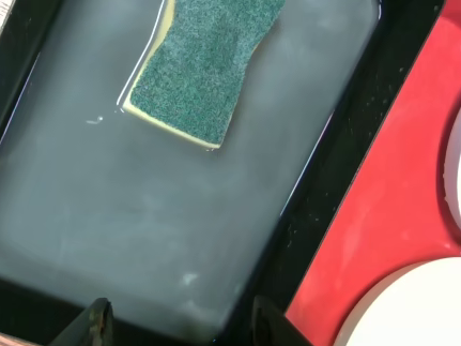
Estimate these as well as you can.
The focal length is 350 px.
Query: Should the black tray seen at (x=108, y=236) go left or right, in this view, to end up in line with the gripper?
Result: right
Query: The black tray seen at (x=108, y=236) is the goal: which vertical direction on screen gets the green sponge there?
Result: down
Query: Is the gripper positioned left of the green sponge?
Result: yes
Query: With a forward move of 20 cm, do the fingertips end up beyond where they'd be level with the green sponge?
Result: yes
